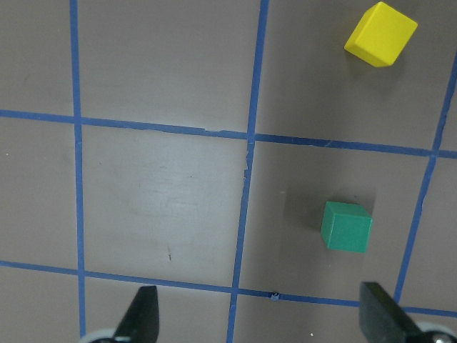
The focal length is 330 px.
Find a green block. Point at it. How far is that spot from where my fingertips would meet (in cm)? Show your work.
Where the fingertips would meet: at (256, 291), depth ≈ 16.0 cm
Green block: at (346, 223), depth ≈ 41.6 cm
Ahead = object depth - fingertip depth = 41.6 - 16.0 = 25.6 cm
Right of the fingertips ≈ 13.3 cm
Down from the fingertips ≈ 0.6 cm
Straight-line distance = sqrt(ahead^2 + right^2 + down^2) = sqrt(25.6^2 + 13.3^2 + 0.6^2) = 28.9 cm
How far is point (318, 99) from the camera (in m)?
0.429
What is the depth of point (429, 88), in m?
0.416
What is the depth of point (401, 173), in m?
0.445
